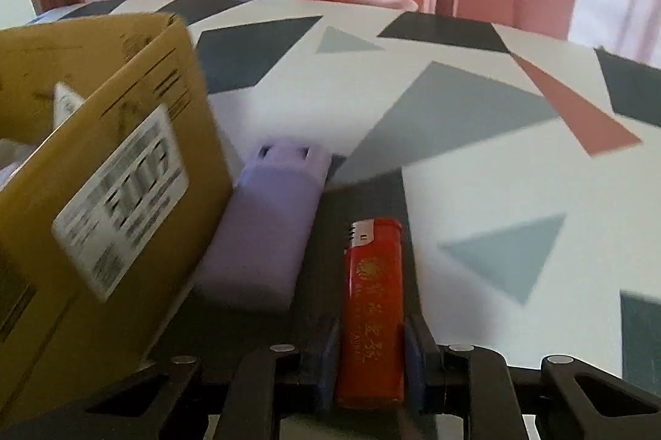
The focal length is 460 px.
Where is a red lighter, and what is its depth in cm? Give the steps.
Position in the image: (372, 309)
Opposite edges: (343, 313), (404, 313)
Apparent span = 404 - 343 = 61 px
Real span ≈ 1.8 cm
Distance = focal length * real span / apparent span = 460 * 1.8 / 61 = 13.6 cm
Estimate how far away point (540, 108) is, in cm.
29.2
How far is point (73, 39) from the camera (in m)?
0.166
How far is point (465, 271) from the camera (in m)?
0.200
